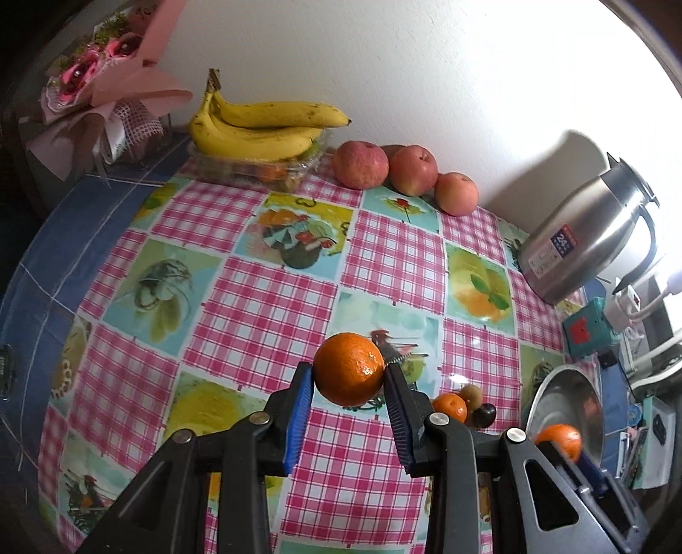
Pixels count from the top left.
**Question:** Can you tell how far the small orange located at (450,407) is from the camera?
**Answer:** 8.2 in

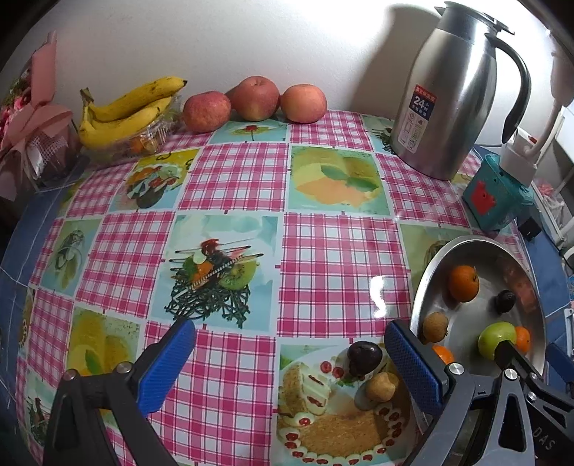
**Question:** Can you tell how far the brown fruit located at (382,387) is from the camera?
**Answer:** 5.0 in

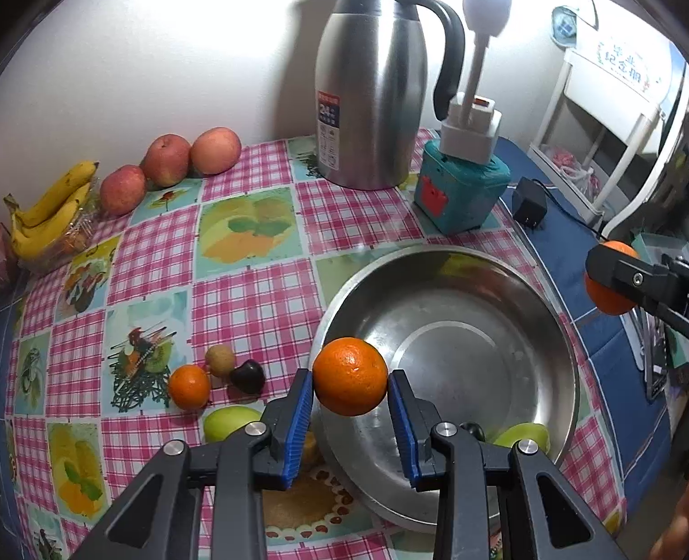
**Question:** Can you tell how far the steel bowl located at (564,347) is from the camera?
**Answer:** 7.6 in

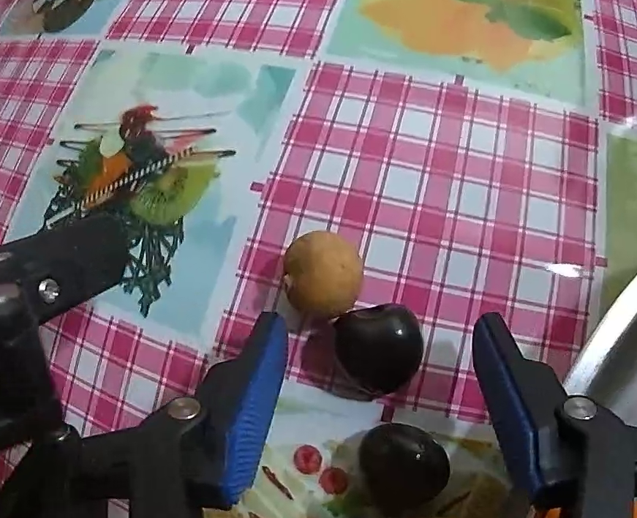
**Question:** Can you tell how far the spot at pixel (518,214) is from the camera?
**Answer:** 5.8 in

